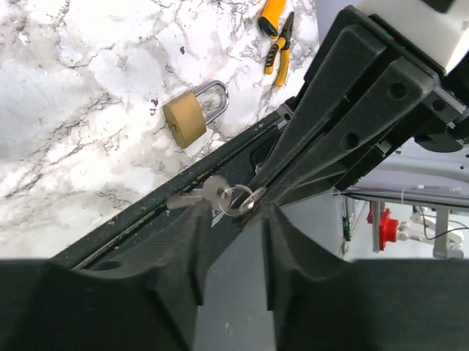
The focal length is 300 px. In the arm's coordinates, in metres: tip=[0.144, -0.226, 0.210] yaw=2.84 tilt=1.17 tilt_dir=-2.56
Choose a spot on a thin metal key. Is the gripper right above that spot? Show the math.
Thin metal key: at (213, 189)
Going straight down, the gripper lands at: (50, 180)
Gap right in the picture ≈ 0.006 m
Gap up in the picture ≈ 0.006 m (measured parallel to the ground, though from here the point appears below the landing spot)
Picture right, in the arm's axes = (cos(yaw), sin(yaw)) = (cos(2.84), sin(2.84)) = (-0.955, 0.297)
Picture up, in the arm's axes = (-sin(yaw), cos(yaw)) = (-0.297, -0.955)
Move = gap right × picture right + gap up × picture up = 0.006 × (-0.955, 0.297) + 0.006 × (-0.297, -0.955) = (-0.008, -0.004) m
New position = tip + move = (0.144, -0.226) + (-0.008, -0.004) = (0.136, -0.230) m
Distance to move = √((-0.008)² + (-0.004)²) = 0.009 m
Lined up (within 0.02 m)? 0.009 < 0.02, so yes
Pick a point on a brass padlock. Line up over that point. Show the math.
Brass padlock: at (186, 119)
Going straight down, the gripper lands at: (50, 180)
Gap right in the picture ≈ 0.143 m
Gap up in the picture ≈ 0.059 m
Picture right, in the arm's axes = (cos(yaw), sin(yaw)) = (cos(2.84), sin(2.84)) = (-0.955, 0.297)
Picture up, in the arm's axes = (-sin(yaw), cos(yaw)) = (-0.297, -0.955)
Move = gap right × picture right + gap up × picture up = 0.143 × (-0.955, 0.297) + 0.059 × (-0.297, -0.955) = (-0.154, -0.014) m
New position = tip + move = (0.144, -0.226) + (-0.154, -0.014) = (-0.010, -0.240) m
Distance to move = √((-0.154)² + (-0.014)²) = 0.155 m
Lined up already (within 0.02 m)? 0.155 ≥ 0.02, so no
